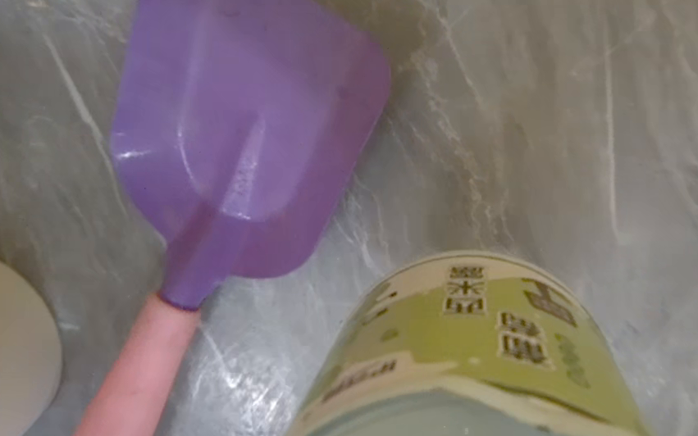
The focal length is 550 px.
Prompt: If I'm looking through this camera, how far away is the point at (586, 43)?
Response: 17.1 cm

Prompt: Report the depth value at the point at (421, 253).
Response: 19.0 cm

Prompt: For this image, determine the depth of the purple trowel @ (241, 109).
Response: 18.2 cm

Prompt: What depth does the camera see the point at (488, 197) at?
Response: 18.3 cm

